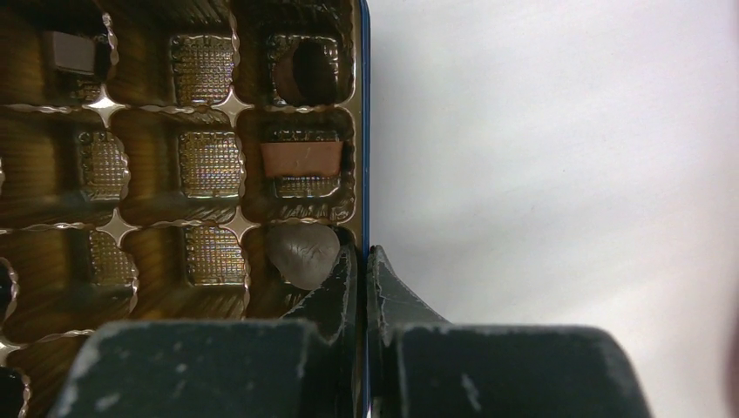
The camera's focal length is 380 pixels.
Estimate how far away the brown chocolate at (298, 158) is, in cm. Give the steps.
Actual size ~ 3.5 cm
Opposite edges: (263, 159), (340, 158)
Size in the image = sqrt((340 - 263)**2 + (159 - 158)**2) = 77 px
Distance from the camera = focal length * actual size / size in the image = 380 * 3.5 / 77 = 17.3 cm
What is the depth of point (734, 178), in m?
0.212
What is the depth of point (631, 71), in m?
0.197
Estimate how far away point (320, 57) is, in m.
0.170
